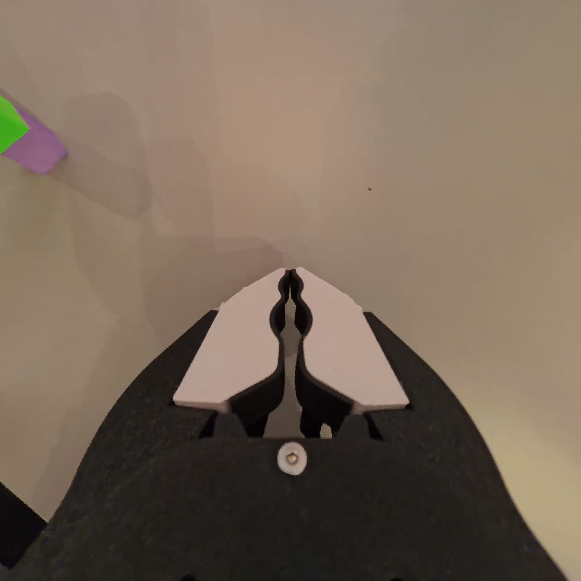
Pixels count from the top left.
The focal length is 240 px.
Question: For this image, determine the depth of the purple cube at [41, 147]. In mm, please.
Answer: Depth: 166 millimeters.

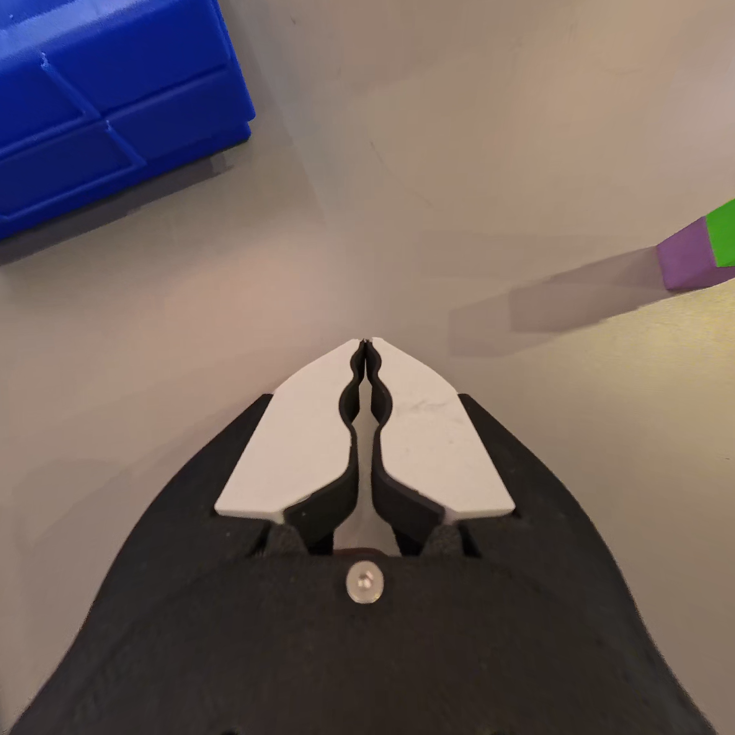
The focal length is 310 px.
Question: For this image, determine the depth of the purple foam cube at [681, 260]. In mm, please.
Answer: Depth: 155 millimeters.

